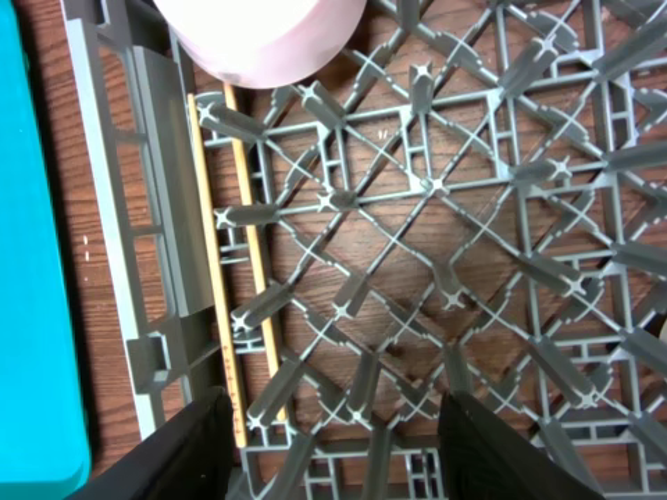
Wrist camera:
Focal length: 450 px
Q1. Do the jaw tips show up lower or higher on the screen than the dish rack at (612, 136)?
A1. In the picture, the jaw tips appear lower than the dish rack at (612, 136).

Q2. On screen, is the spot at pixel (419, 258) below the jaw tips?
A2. No.

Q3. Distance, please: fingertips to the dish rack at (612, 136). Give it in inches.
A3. Looks like 9.9 inches.

